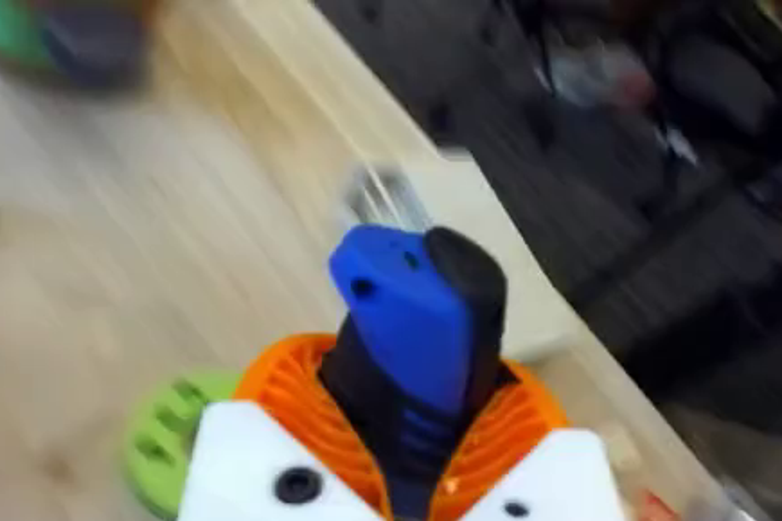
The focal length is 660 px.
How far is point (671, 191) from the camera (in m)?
2.521
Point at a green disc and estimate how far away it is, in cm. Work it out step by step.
Location: (164, 423)
Endpoints: (139, 498), (196, 375)
Apparent span = √((196 - 139)² + (498 - 375)²) = 136 px
Actual span ≈ 7.1 cm
Depth = focal length · actual span / apparent span = 660 · 7.1 / 136 = 34.5 cm
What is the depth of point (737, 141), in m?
2.101
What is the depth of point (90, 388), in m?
0.357
